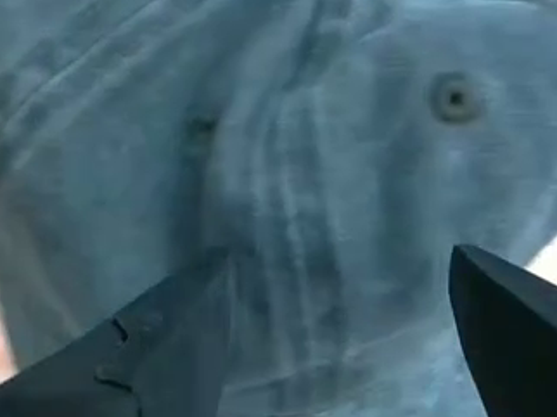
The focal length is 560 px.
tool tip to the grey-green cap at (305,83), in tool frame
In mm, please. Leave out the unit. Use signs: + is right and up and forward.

(-9, +30, +28)

